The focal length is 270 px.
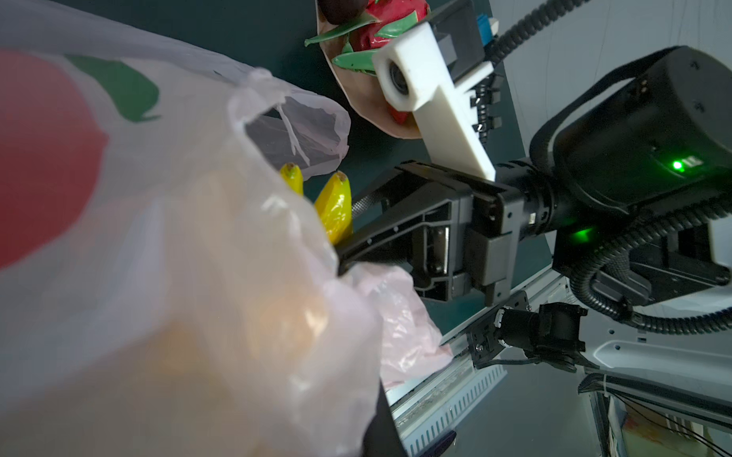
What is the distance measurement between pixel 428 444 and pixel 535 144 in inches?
16.44

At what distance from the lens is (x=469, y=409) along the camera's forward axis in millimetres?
461

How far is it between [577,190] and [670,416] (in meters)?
0.807

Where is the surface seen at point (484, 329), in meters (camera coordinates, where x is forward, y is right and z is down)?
(0.488, 0.212, 0.169)

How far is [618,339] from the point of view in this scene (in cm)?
36.2

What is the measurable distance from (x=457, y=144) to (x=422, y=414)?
0.398 metres

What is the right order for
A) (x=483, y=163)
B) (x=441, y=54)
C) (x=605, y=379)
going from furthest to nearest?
1. (x=605, y=379)
2. (x=483, y=163)
3. (x=441, y=54)

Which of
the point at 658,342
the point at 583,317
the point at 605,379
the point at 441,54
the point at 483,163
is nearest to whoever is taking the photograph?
the point at 441,54

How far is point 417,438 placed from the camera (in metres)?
0.394

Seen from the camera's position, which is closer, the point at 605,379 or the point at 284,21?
the point at 284,21

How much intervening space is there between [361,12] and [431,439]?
0.561 m

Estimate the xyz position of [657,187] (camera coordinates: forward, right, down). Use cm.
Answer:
(14.4, 15.2, -2.0)

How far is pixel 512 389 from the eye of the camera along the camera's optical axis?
0.533m

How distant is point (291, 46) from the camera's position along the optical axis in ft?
1.105

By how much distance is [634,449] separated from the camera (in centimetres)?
70.0

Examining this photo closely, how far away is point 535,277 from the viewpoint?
0.619 meters

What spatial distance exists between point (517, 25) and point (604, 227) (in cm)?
13.1

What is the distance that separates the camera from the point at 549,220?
0.591 ft

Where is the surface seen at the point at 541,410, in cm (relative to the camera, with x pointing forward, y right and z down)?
(58.0, 37.0, 35.9)

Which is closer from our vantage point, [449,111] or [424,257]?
[449,111]

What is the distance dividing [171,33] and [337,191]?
279 millimetres

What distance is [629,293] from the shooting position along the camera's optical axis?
194 mm

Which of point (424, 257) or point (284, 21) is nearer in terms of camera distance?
point (424, 257)
